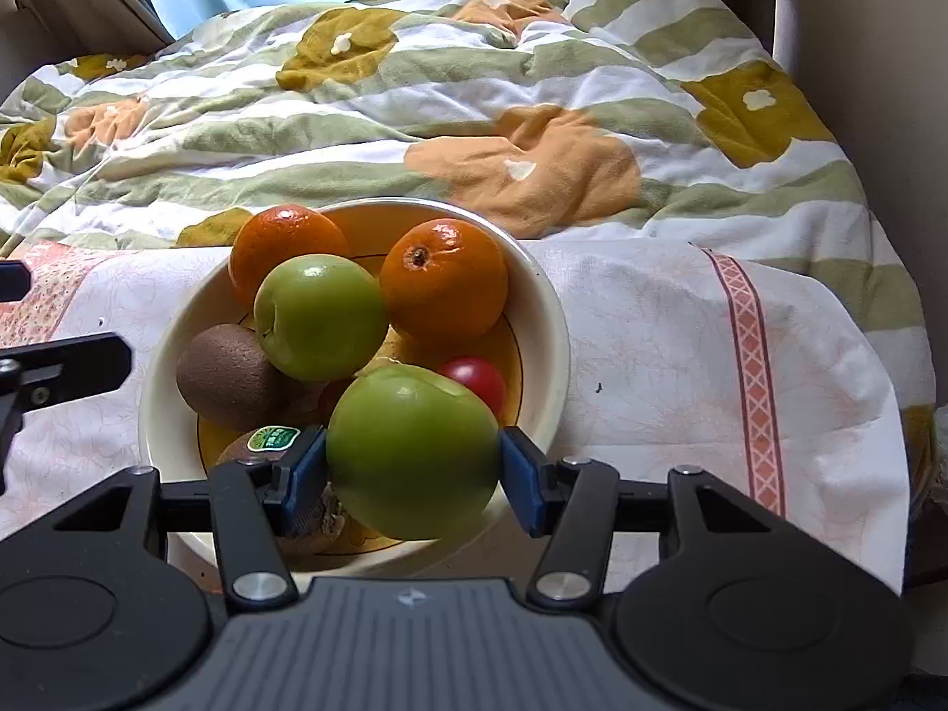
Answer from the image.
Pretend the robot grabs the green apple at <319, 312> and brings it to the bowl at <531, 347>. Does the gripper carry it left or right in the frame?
Right.
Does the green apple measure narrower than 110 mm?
Yes.
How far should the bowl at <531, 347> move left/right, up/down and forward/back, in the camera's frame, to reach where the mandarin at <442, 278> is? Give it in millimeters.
39 mm to the left, 29 mm up and 6 mm back.
